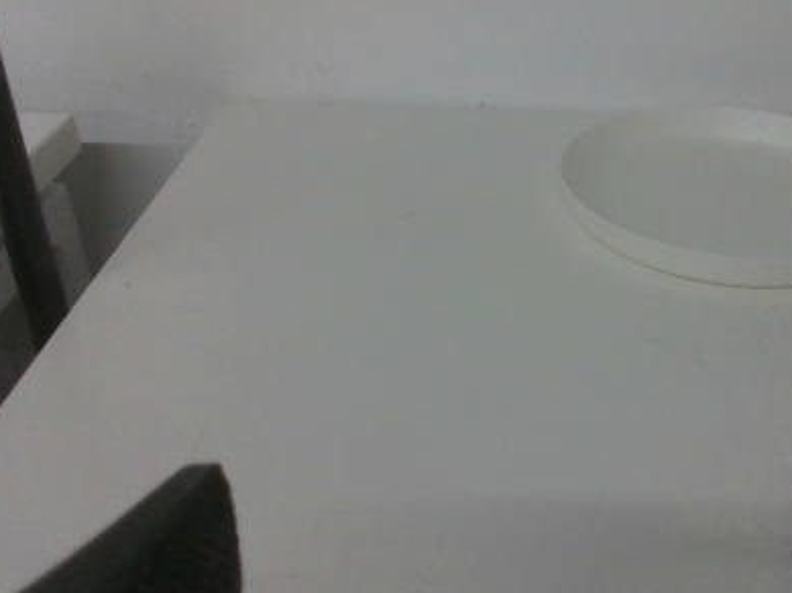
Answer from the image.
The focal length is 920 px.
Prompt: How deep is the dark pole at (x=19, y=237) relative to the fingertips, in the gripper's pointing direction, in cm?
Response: ~30.7 centimetres

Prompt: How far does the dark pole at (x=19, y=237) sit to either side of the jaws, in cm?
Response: 22.3 centimetres to the left

